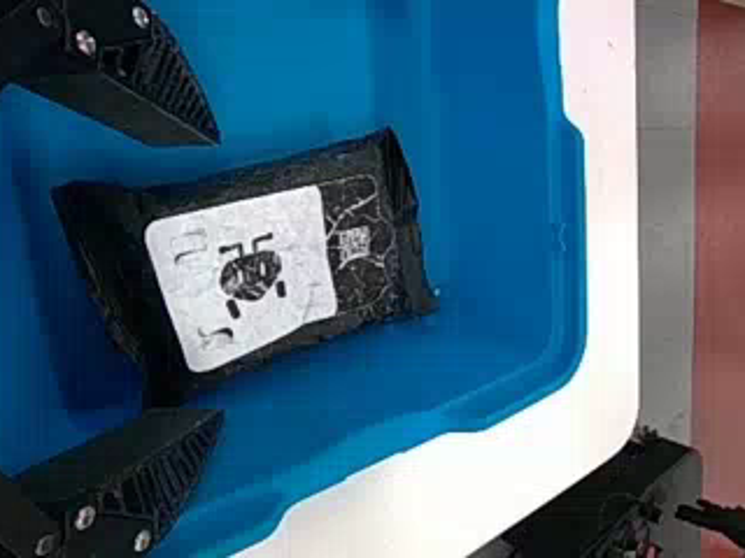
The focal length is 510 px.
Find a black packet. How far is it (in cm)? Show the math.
Position in the image: (247, 261)
Edge pixels: (98, 303), (413, 188)
Size in the image = √((413 − 98)² + (303 − 188)²) = 335 px
Real size ≈ 13.3 cm
Distance = focal length × real size / size in the image = 510 × 13.3 / 335 = 20.2 cm
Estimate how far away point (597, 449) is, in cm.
41.2
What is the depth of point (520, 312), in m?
0.251
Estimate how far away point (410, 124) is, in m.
0.264
